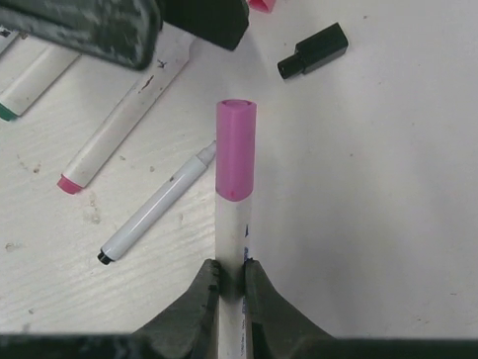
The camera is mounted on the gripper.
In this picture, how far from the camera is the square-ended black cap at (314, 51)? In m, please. Somewhere near 0.182 metres.
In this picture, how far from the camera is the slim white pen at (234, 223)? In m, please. Somewhere near 0.129 metres.
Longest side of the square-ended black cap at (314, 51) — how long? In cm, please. My estimate is 3.5 centimetres.
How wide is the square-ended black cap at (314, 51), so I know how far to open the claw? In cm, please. roughly 1.5 centimetres
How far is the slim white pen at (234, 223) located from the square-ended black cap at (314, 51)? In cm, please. That's roughly 10.4 centimetres.
